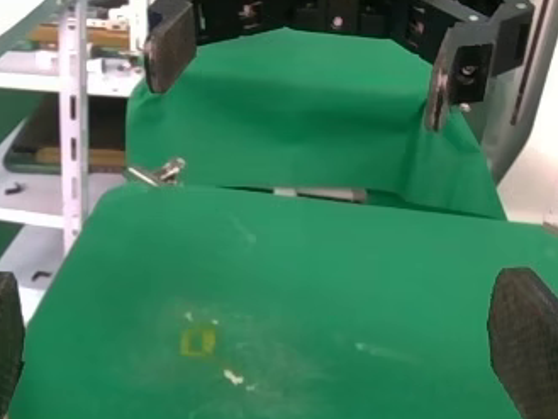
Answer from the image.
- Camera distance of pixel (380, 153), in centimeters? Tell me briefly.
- Along the camera's viewing axis, pixel (380, 153) is 140.0 centimeters out.
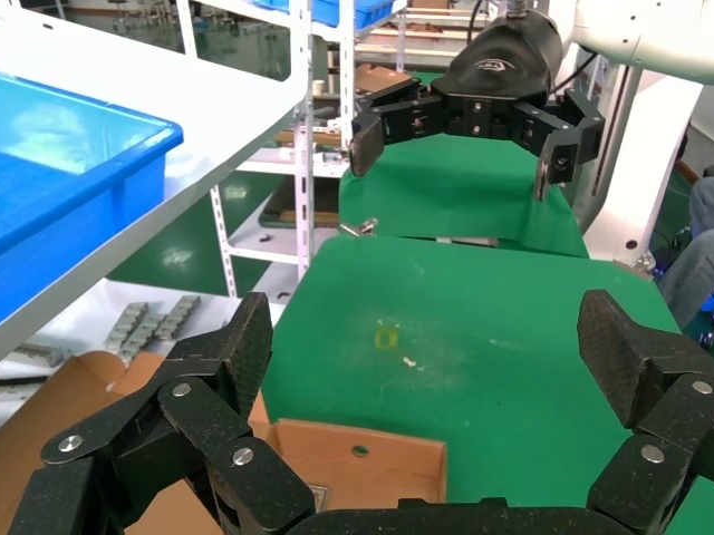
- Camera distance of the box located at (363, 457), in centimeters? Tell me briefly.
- Along the camera's viewing axis, the box located at (363, 457) is 50.6 centimeters out.
